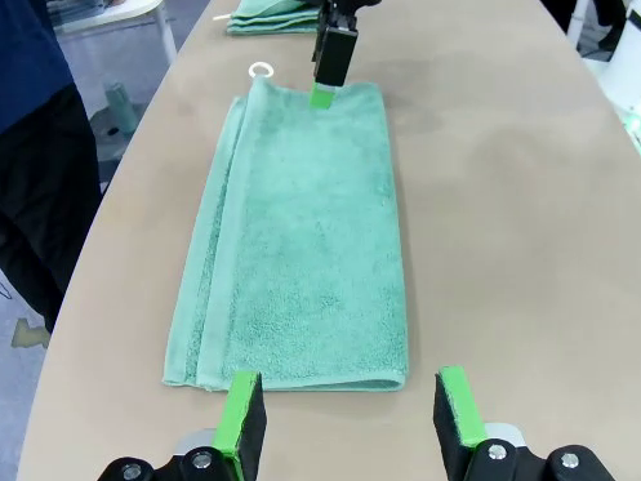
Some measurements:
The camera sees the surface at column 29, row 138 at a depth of 24.0 in.
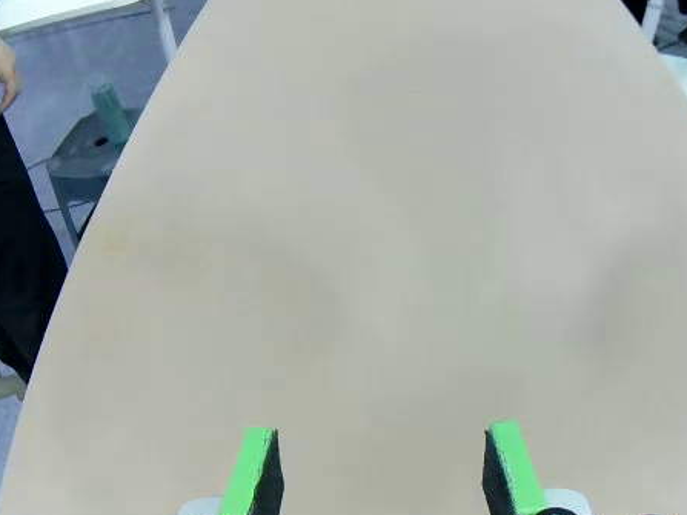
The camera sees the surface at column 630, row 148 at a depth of 18.8 in.
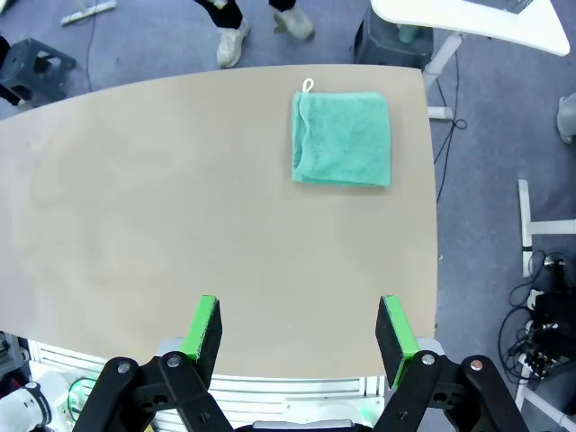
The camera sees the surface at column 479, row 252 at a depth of 55.5 in.
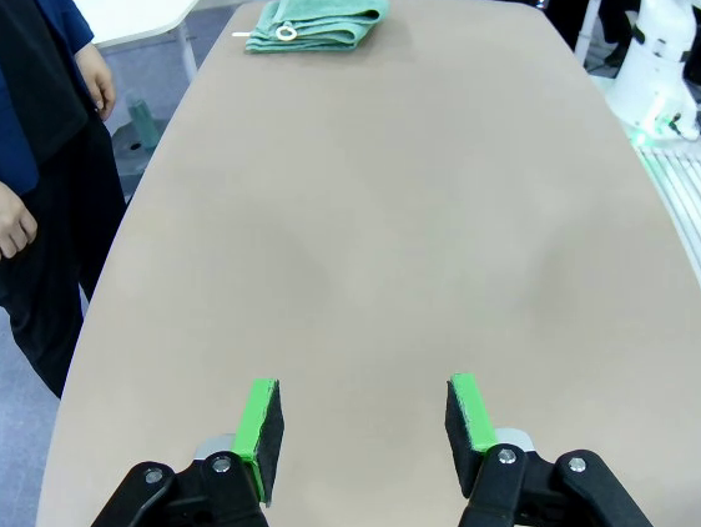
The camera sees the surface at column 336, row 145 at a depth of 19.3 in.
